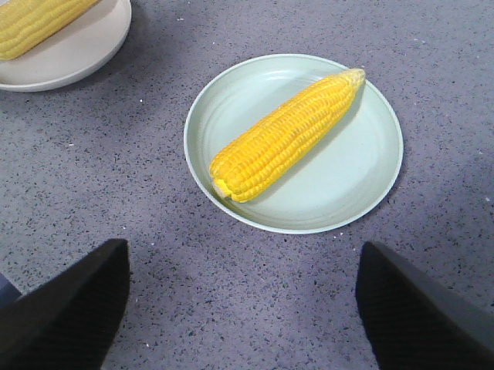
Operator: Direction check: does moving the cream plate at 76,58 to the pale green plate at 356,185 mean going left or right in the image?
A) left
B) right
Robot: B
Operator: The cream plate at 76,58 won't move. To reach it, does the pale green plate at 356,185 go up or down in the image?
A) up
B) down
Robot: A
